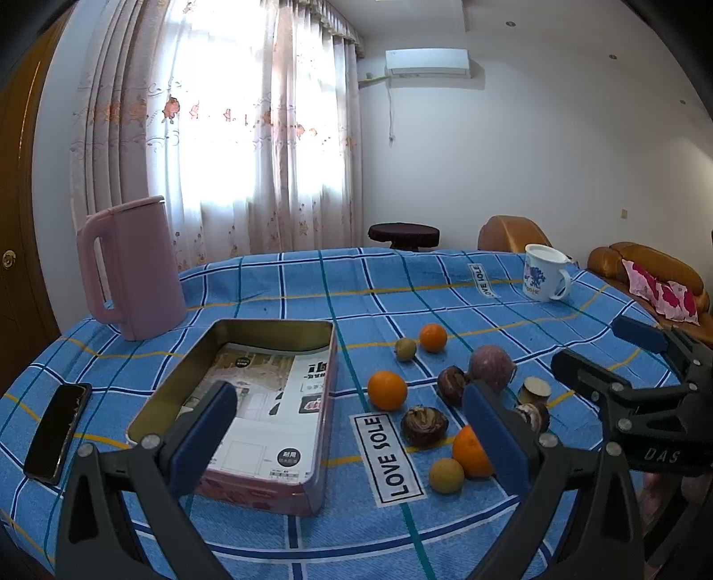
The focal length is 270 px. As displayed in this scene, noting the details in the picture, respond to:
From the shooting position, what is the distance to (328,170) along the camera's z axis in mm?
2012

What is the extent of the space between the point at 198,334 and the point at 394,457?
0.317 m

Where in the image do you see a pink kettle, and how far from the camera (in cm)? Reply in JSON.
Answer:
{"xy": [131, 267], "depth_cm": 30.7}

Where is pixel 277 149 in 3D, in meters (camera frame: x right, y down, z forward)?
(-0.406, -0.887, 1.338)

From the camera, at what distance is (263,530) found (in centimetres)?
12.9

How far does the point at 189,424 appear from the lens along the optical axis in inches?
2.87

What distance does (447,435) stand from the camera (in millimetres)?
205

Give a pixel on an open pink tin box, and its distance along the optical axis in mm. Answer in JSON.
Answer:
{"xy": [249, 401], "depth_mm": 245}

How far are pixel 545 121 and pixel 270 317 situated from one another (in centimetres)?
290.0

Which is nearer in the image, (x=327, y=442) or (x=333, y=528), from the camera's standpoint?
(x=333, y=528)

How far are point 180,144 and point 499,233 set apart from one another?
5.687 feet

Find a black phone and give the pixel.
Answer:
[58,430]

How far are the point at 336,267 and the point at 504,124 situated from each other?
2.538 metres

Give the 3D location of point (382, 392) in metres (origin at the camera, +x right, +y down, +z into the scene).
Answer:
(0.029, 0.077, 0.230)

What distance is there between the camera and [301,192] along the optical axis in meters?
1.705

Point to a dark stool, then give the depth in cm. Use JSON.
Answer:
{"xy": [402, 234], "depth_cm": 208.1}

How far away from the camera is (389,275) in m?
0.499

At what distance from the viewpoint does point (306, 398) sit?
25.3 centimetres

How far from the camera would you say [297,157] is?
1582mm

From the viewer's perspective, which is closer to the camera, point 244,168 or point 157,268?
point 157,268

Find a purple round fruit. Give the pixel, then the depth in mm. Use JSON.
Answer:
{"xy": [492, 368], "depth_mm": 229}

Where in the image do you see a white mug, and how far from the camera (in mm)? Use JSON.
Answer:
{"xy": [544, 272], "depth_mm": 426}

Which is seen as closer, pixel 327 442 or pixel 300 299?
pixel 327 442
